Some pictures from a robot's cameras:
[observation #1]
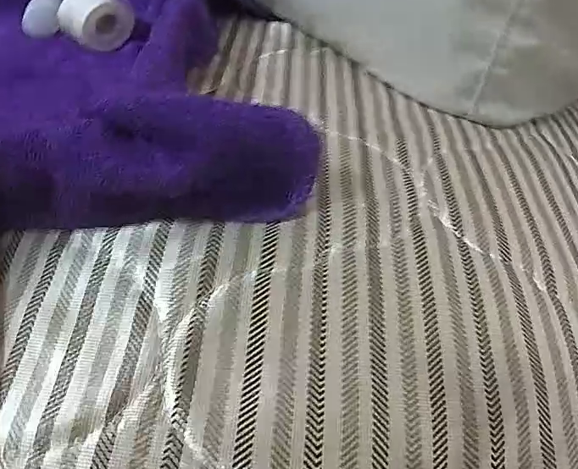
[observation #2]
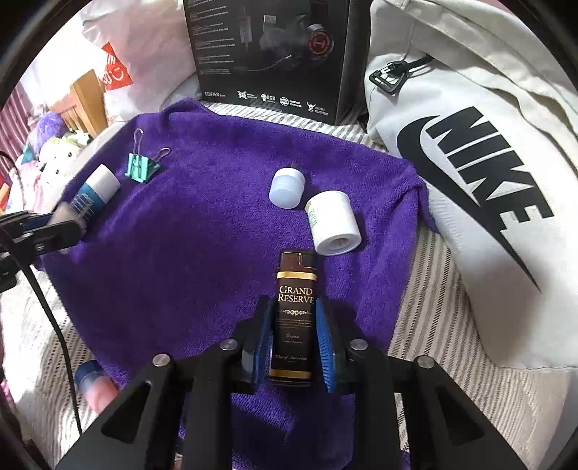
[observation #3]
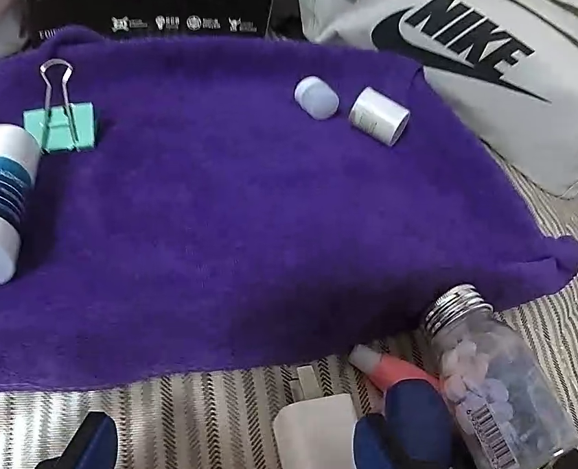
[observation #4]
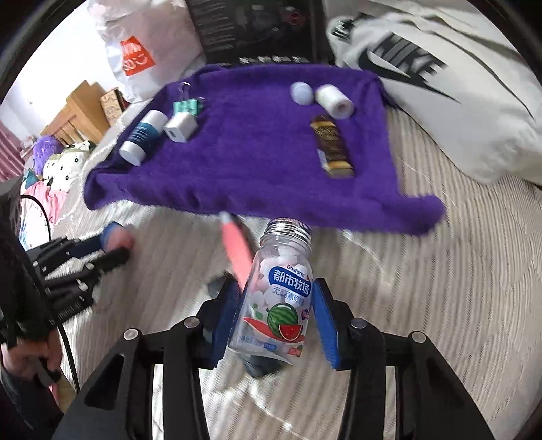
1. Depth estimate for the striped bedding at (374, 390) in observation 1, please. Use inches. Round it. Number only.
5
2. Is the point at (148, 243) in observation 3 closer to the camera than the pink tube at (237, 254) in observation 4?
No.
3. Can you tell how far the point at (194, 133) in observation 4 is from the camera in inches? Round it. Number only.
9
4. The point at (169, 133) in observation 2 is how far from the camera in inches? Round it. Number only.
8
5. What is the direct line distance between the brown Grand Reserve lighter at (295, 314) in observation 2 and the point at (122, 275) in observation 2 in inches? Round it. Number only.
5
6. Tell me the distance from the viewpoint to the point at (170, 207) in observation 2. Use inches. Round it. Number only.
6
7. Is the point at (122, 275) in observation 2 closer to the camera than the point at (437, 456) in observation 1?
No.
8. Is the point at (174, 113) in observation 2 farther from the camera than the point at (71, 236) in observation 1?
Yes.
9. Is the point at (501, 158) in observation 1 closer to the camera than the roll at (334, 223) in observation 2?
No.
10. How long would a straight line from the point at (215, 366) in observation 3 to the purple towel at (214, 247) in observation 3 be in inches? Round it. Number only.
2
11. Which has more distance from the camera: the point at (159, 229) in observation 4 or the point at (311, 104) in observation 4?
point at (311, 104) in observation 4
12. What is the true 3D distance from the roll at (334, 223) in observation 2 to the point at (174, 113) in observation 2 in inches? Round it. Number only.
8
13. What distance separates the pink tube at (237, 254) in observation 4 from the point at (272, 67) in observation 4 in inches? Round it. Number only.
10
